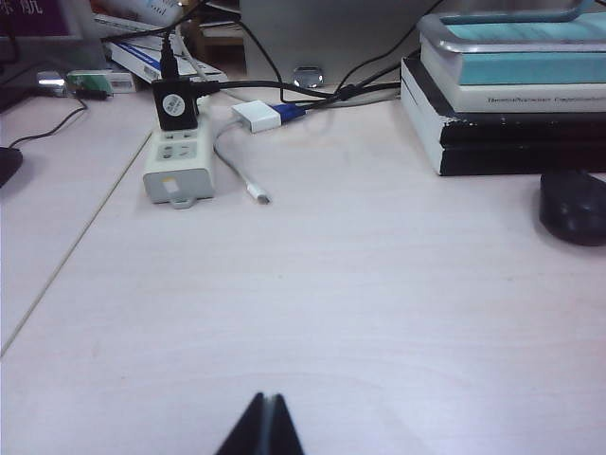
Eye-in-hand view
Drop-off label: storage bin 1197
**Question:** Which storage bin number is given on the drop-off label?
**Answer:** Bin 1197.

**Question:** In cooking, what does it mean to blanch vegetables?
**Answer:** Boil briefly, then cool in ice water.

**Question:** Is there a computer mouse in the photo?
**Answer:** Yes, there is a black mouse near the right edge.

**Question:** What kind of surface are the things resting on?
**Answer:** They are on a pale, smooth tabletop.

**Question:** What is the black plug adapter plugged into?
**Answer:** The white power strip.

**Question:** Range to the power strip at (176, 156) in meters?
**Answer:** 0.373 m

